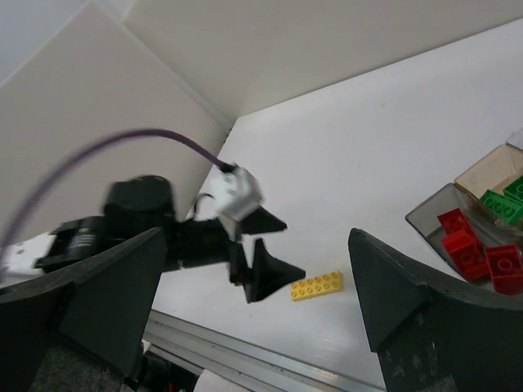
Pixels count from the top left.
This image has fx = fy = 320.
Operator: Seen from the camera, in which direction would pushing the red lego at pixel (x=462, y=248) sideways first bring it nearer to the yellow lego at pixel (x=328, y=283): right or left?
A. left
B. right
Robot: A
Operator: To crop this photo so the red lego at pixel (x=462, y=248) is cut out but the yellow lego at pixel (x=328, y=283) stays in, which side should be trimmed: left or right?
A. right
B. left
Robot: A
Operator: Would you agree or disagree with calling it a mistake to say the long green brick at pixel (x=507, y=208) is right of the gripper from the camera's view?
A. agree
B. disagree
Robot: B
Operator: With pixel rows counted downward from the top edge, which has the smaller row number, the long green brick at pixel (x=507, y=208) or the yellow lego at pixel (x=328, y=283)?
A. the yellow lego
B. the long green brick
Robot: B
